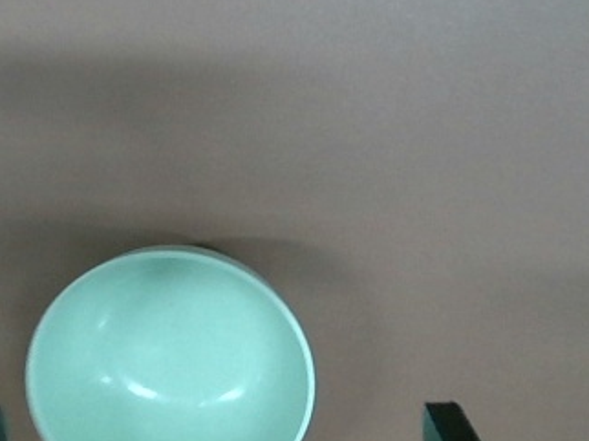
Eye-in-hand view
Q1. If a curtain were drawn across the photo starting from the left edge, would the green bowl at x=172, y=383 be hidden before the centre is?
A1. yes

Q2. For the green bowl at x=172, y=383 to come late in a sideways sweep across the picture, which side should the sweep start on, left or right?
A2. right

